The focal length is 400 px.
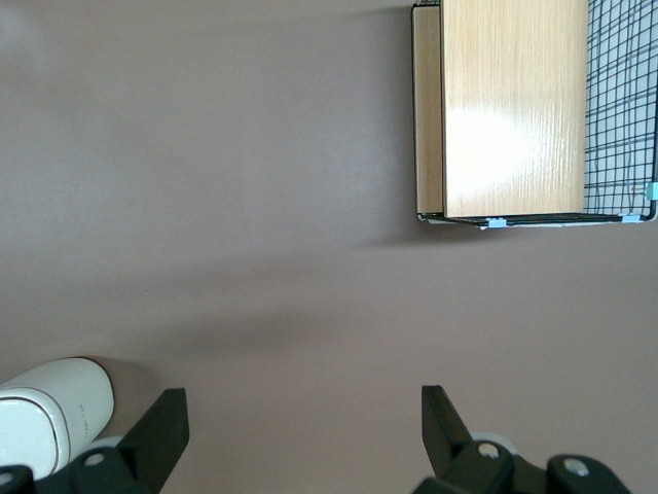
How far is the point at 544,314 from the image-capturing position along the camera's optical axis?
2.010ft

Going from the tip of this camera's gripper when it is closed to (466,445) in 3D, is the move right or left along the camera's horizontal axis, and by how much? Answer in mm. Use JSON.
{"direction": "right", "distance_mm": 44}

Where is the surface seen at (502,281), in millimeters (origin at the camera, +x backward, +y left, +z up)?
(-607, -259, -52)

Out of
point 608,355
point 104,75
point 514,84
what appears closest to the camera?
point 514,84

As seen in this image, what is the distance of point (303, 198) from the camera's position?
0.592 m

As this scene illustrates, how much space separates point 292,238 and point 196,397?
29.5cm

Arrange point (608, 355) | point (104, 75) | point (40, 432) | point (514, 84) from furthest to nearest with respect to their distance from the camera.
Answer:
point (608, 355) → point (104, 75) → point (40, 432) → point (514, 84)

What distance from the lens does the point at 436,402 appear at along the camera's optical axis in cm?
12.3

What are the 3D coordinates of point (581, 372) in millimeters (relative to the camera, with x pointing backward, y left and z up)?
(-622, -393, -197)

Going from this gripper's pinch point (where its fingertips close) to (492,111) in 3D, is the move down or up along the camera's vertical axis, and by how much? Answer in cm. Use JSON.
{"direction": "up", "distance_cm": 20.2}

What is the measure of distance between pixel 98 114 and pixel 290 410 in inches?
20.97

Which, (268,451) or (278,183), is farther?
(268,451)

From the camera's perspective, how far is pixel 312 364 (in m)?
0.618

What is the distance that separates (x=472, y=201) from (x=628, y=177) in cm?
14.5

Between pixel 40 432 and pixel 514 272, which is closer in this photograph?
pixel 40 432

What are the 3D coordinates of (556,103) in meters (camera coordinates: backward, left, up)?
(-0.429, -0.244, 0.158)

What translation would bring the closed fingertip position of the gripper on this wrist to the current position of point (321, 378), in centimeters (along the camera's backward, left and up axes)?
(-46.5, 1.0, -15.1)

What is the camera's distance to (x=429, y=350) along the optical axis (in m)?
0.617

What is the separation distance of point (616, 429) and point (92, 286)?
2.816ft

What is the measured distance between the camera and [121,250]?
23.50 inches

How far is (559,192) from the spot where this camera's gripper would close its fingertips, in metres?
0.404

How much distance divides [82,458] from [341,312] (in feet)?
1.716

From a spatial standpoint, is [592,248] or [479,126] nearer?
[479,126]

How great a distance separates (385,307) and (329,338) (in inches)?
3.86

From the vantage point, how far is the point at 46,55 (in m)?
0.568

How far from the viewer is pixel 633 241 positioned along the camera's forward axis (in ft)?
1.975

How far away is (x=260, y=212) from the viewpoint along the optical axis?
593mm
